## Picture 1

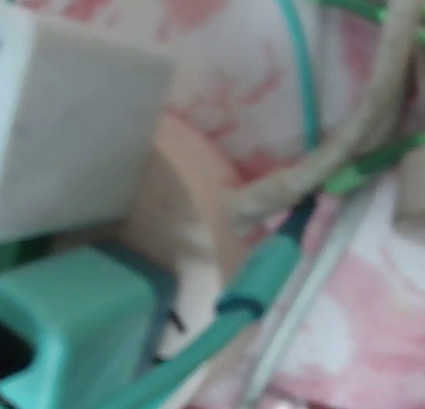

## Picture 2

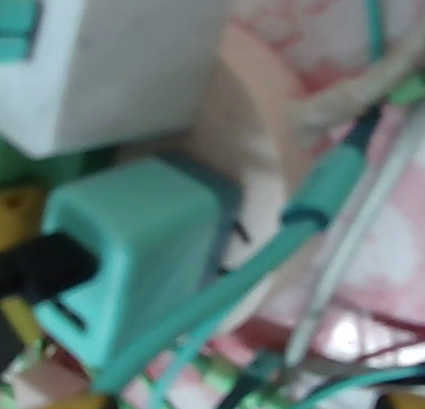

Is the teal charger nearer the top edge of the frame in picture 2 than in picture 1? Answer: yes
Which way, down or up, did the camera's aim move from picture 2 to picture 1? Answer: up
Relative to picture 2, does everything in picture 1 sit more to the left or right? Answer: left
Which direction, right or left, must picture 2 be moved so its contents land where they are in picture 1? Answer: left
